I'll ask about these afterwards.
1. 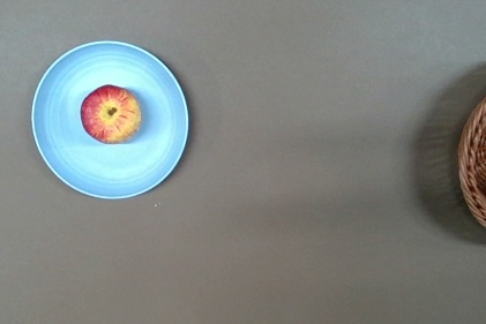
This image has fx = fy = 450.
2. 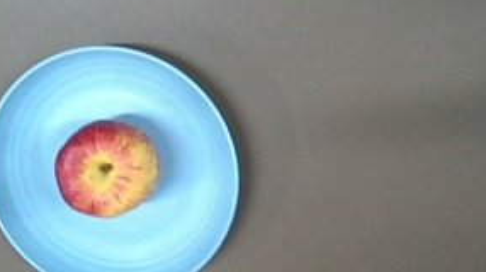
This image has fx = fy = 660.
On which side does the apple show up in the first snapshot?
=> left
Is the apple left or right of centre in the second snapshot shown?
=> left
